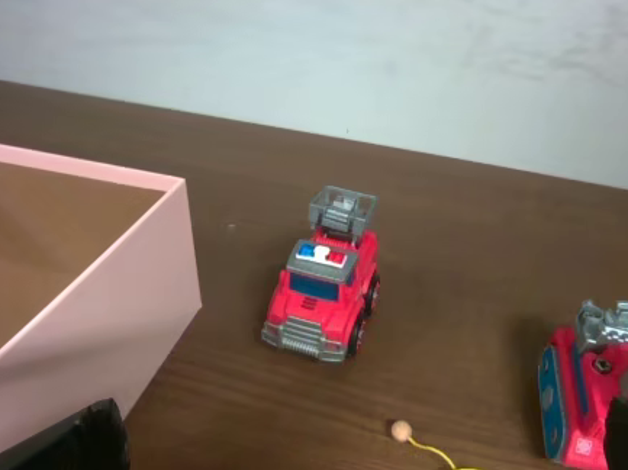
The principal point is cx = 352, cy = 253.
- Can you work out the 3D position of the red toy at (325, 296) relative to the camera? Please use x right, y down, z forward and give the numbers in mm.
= -17, 27, 293
